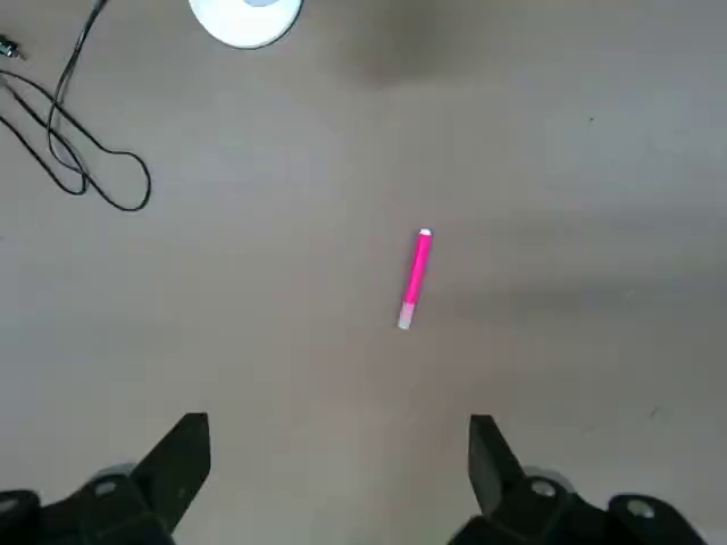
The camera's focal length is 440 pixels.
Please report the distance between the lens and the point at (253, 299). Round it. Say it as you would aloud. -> Fifty-nine centimetres.
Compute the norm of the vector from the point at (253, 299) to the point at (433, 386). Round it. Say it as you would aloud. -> Twenty-seven centimetres.
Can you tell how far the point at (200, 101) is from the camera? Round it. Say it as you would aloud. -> Fifty-five centimetres.
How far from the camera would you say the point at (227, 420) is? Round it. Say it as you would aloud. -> Sixty-three centimetres.
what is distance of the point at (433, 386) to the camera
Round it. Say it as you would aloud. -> Sixty centimetres.
